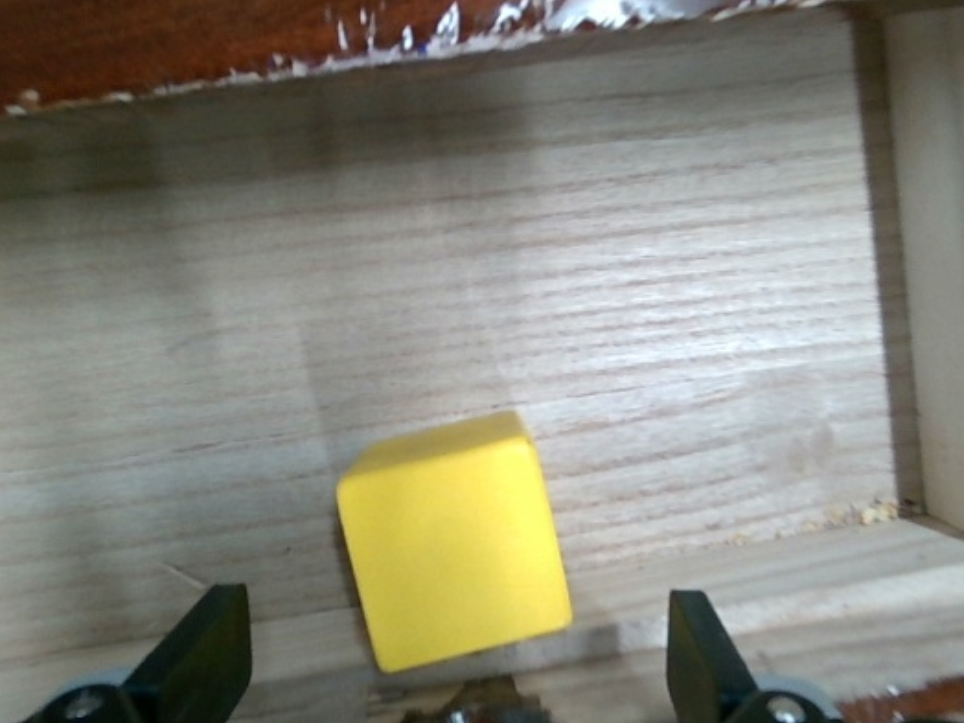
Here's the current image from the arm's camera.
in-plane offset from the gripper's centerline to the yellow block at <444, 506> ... left: 0.5 cm, then up: 2.1 cm
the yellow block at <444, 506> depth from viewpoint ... 17.1 cm
